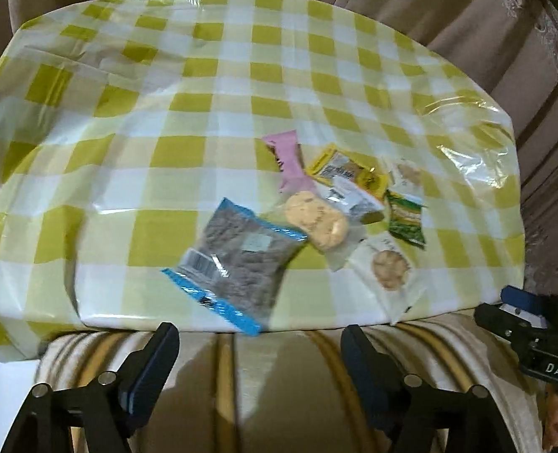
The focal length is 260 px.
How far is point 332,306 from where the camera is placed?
0.666ft

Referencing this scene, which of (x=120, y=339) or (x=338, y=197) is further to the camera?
(x=338, y=197)

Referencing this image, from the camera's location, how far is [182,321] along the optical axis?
0.169 meters

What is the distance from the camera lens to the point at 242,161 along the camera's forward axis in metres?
0.269

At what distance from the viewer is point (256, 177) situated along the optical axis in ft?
0.851

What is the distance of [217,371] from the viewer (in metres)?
0.136

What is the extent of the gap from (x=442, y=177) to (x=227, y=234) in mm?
375

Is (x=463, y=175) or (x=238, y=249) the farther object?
(x=463, y=175)

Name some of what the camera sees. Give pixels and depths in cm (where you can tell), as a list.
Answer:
- green packet [406,219]: 26.3 cm
- checked tablecloth [179,107]: 30.6 cm
- striped cushion [284,408]
- cookie pack [315,219]: 22.1 cm
- blue-edged bag [236,257]: 18.0 cm
- white cookie sachet [389,268]: 21.8 cm

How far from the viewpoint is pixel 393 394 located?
0.201 ft

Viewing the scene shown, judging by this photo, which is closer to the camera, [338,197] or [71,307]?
[71,307]

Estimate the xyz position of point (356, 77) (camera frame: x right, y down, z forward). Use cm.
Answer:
(16.2, -30.6, 44.6)

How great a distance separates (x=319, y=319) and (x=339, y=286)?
0.119 feet

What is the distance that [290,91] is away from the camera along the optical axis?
0.386 metres

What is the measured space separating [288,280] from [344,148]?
0.680 feet

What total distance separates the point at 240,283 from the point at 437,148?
0.459 metres

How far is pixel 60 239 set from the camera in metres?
0.166

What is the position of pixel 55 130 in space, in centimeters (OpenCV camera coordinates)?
(-28.9, -14.1, 22.7)
